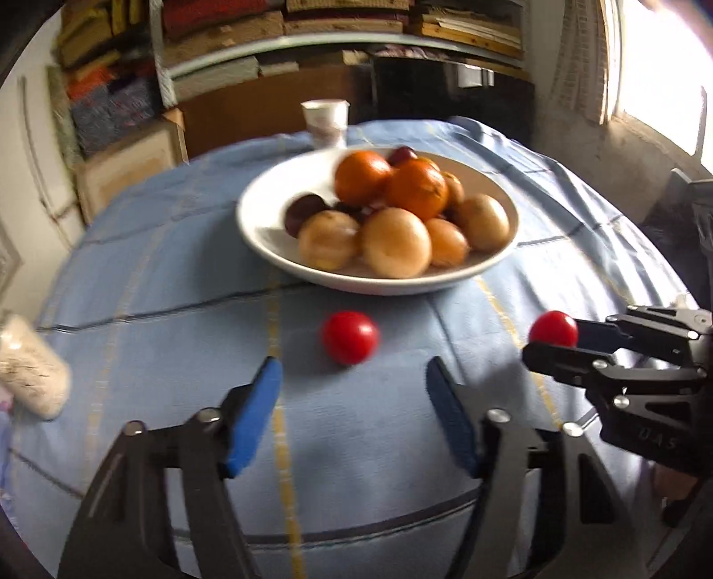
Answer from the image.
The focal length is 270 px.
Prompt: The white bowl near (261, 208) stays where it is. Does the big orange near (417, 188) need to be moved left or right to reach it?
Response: left

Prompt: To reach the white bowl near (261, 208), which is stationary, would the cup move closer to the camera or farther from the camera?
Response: closer

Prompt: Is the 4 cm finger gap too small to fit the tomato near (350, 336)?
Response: no

